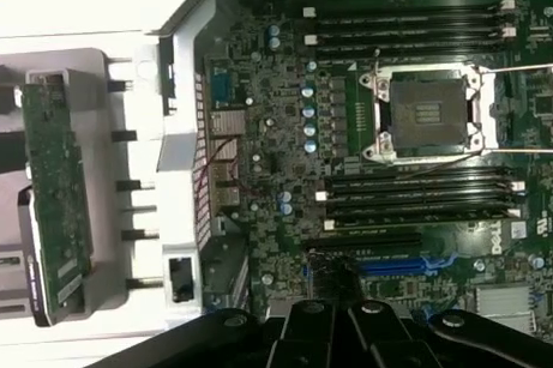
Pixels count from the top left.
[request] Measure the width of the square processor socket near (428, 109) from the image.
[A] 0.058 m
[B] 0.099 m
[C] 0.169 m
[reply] A
